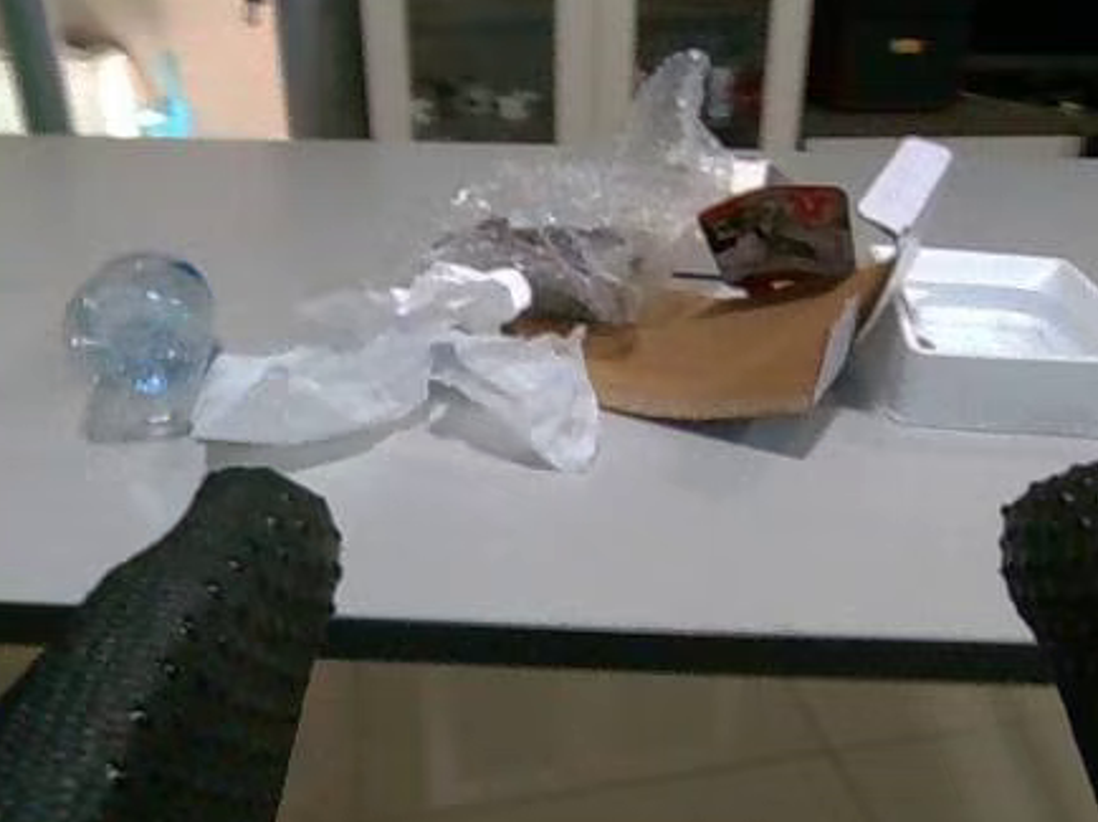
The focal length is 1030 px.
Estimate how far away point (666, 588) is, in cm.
27.9
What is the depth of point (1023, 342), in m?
0.44
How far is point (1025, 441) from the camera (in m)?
0.36
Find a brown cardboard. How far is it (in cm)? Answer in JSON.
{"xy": [704, 357], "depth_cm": 40.7}
